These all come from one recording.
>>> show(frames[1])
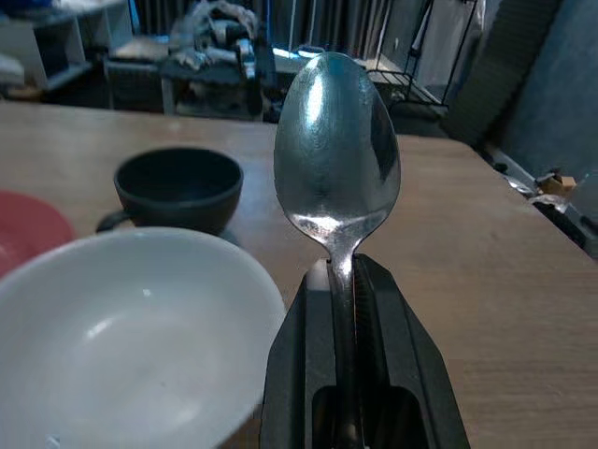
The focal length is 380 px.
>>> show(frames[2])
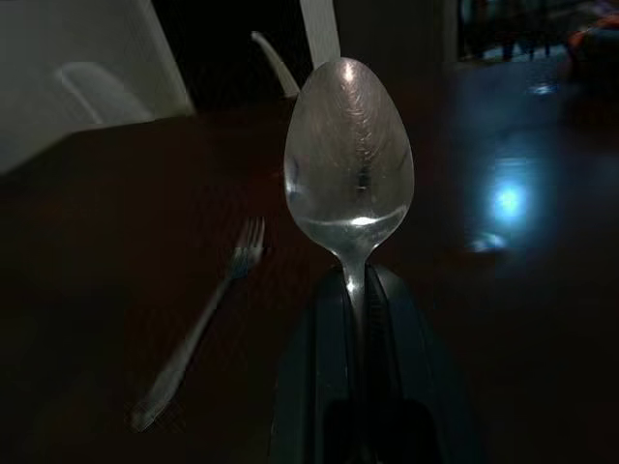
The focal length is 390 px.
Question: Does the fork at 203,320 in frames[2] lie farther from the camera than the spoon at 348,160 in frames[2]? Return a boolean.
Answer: true

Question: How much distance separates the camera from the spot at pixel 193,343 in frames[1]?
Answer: 8.9 inches

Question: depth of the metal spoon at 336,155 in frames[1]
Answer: 4.8 inches

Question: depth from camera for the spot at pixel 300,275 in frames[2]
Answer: 10.4 inches

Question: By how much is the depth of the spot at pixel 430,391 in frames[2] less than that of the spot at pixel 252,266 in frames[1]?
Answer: 6.4 inches

